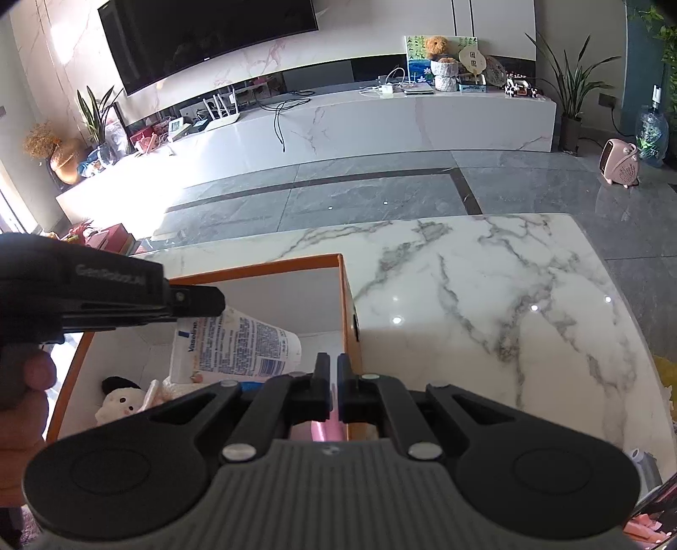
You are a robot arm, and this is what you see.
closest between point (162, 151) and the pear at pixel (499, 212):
Not in view.
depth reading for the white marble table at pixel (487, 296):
353 mm.
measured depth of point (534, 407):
252 mm.
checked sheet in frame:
Nope.
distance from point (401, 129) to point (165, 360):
1450 mm.
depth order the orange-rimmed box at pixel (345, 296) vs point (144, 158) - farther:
Point (144, 158).
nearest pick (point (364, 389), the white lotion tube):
Point (364, 389).
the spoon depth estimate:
Not visible.
